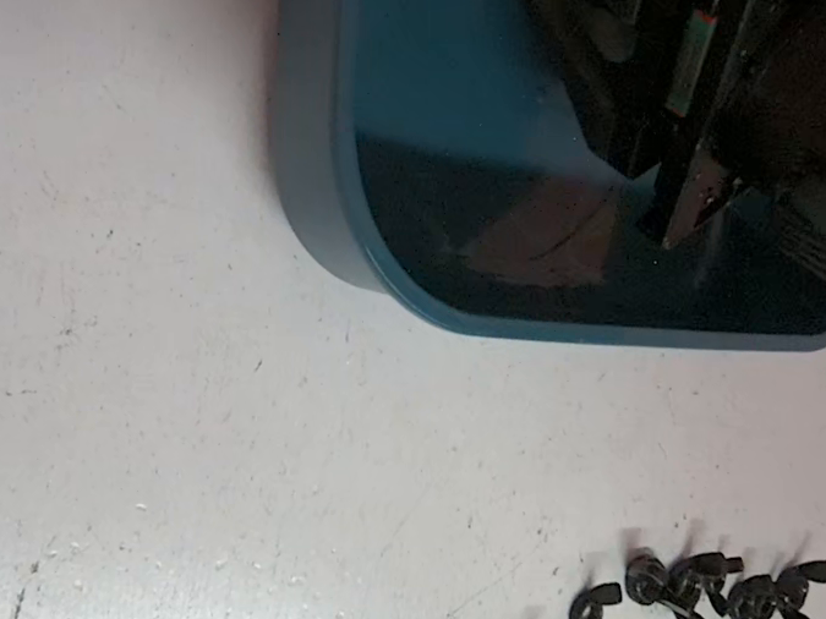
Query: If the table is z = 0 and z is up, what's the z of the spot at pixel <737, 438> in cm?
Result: 0.0
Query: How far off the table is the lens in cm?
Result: 23.9
